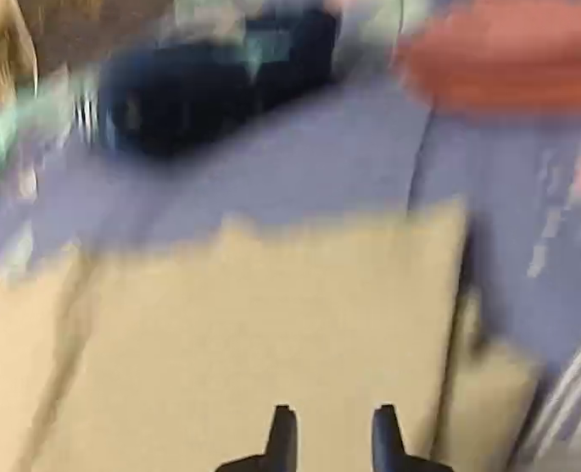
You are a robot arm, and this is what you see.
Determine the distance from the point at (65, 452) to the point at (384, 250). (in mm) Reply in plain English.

The vector from the point at (65, 452) to the point at (384, 250) has a length of 188 mm.

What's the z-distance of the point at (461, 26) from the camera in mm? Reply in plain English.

The depth at the point at (461, 26) is 266 mm.

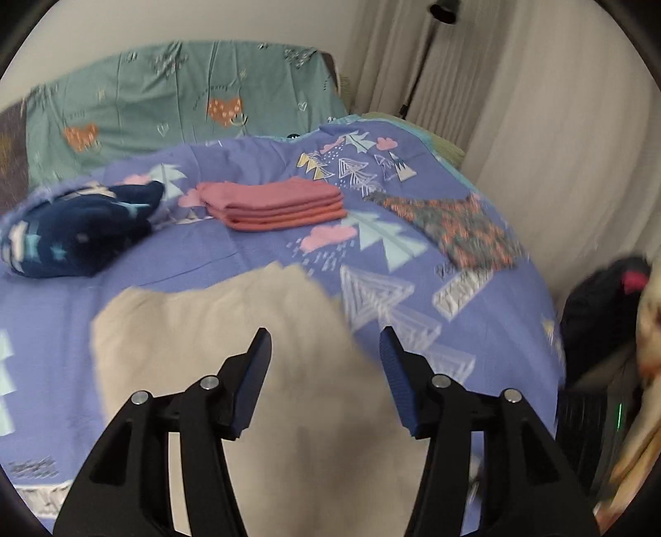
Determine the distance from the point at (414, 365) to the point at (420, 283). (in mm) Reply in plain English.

The vector from the point at (414, 365) to the point at (420, 283) has a length of 235 mm.

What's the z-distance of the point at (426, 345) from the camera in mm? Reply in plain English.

The depth at the point at (426, 345) is 251 mm.

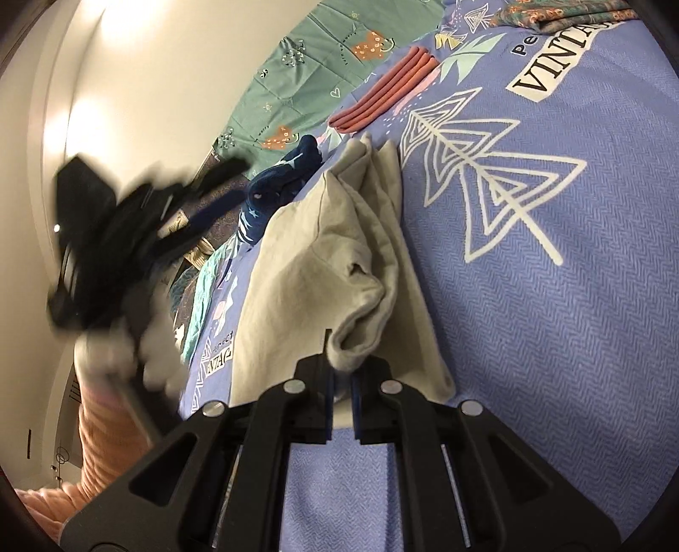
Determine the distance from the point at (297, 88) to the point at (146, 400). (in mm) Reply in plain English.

The vector from the point at (297, 88) to the point at (146, 400) has a length of 1181 mm.

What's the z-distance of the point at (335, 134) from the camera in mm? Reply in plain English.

The depth at the point at (335, 134) is 603 mm.

